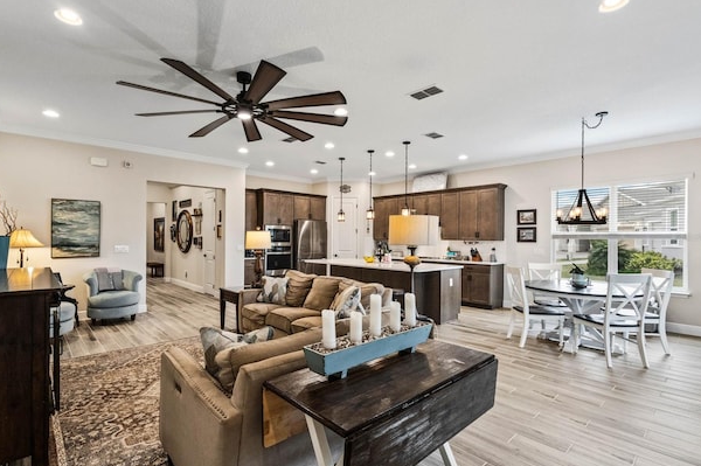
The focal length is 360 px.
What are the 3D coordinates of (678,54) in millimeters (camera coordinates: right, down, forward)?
(2612, -1424, 2907)

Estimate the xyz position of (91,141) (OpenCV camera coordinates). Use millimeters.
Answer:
(-3935, -1382, 5341)

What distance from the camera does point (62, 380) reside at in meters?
3.15

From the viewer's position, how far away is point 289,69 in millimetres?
3162

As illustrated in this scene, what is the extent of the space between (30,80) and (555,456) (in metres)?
5.34

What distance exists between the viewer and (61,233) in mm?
5092

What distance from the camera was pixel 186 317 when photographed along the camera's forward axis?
574 centimetres

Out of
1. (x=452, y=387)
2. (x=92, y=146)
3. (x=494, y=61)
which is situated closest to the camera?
(x=452, y=387)

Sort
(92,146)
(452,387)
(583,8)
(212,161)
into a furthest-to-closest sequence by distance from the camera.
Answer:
1. (212,161)
2. (92,146)
3. (583,8)
4. (452,387)

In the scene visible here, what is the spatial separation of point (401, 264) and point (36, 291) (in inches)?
198

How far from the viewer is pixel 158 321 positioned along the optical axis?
5.36 meters

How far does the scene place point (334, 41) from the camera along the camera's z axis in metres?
2.70

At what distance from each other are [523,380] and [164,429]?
3.06 metres

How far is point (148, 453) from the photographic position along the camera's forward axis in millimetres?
2152

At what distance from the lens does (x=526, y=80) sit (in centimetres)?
337

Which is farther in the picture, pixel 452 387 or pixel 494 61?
pixel 494 61

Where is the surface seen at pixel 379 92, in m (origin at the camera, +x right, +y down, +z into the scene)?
(0.29, -1.43, 3.66)

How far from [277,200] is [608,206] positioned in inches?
244

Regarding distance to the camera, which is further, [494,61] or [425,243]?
[425,243]

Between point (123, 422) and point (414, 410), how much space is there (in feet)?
7.44

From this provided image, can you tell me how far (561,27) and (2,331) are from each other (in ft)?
12.9

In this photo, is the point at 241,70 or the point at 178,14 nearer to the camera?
the point at 178,14

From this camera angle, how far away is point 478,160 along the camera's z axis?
688 cm
